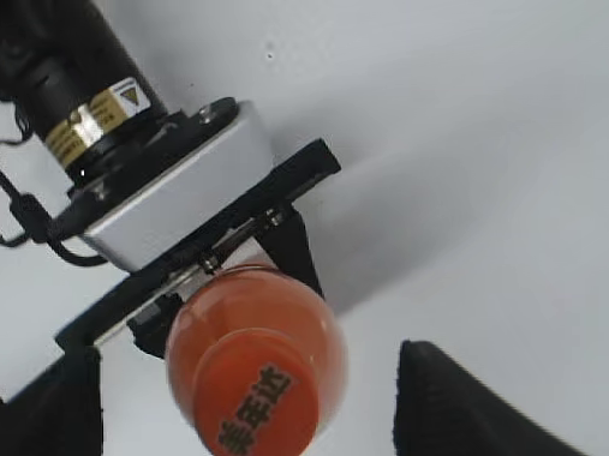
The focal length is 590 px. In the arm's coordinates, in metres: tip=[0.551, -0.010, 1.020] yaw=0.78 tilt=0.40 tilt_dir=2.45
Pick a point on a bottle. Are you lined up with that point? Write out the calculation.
Bottle: at (255, 345)
Going straight down, the gripper lands at: (255, 373)
Gap right in the picture ~ -0.001 m
Gap up in the picture ~ 0.006 m
Picture right, in the arm's axes = (cos(yaw), sin(yaw)) = (cos(0.78), sin(0.78)) = (0.711, 0.703)
Picture up, in the arm's axes = (-sin(yaw), cos(yaw)) = (-0.703, 0.711)
Move = gap right * picture right + gap up * picture up = -0.001 * (0.711, 0.703) + 0.006 * (-0.703, 0.711) = (-0.005, 0.004) m
New position = tip + move = (0.551, -0.010) + (-0.005, 0.004) = (0.546, -0.006) m
Distance to move = sqrt((-0.005)**2 + 0.004**2) = 0.006 m
Lined up (within 0.02 m)? 0.006 < 0.02, so yes
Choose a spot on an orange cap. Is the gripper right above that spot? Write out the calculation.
Orange cap: at (255, 396)
Going straight down, the gripper lands at: (255, 373)
Gap right in the picture ~ 0.000 m
Gap up in the picture ~ -0.006 m
Picture right, in the arm's axes = (cos(yaw), sin(yaw)) = (cos(0.78), sin(0.78)) = (0.711, 0.703)
Picture up, in the arm's axes = (-sin(yaw), cos(yaw)) = (-0.703, 0.711)
Move = gap right * picture right + gap up * picture up = 0.000 * (0.711, 0.703) + (-0.006) * (-0.703, 0.711) = (0.004, -0.004) m
New position = tip + move = (0.551, -0.010) + (0.004, -0.004) = (0.555, -0.014) m
Distance to move = sqrt(0.004**2 + (-0.004)**2) = 0.006 m
Lined up (within 0.02 m)? 0.006 < 0.02, so yes
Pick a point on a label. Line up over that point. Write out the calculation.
Label: at (117, 105)
Going straight down, the gripper lands at: (255, 373)
Gap right in the picture ~ -0.063 m
Gap up in the picture ~ 0.094 m
Picture right, in the arm's axes = (cos(yaw), sin(yaw)) = (cos(0.78), sin(0.78)) = (0.711, 0.703)
Picture up, in the arm's axes = (-sin(yaw), cos(yaw)) = (-0.703, 0.711)
Move = gap right * picture right + gap up * picture up = -0.063 * (0.711, 0.703) + 0.094 * (-0.703, 0.711) = (-0.111, 0.023) m
New position = tip + move = (0.551, -0.010) + (-0.111, 0.023) = (0.440, 0.013) m
Distance to move = sqrt((-0.111)**2 + 0.023**2) = 0.113 m
Lined up already (within 0.02 m)? 0.113 >= 0.02, so no
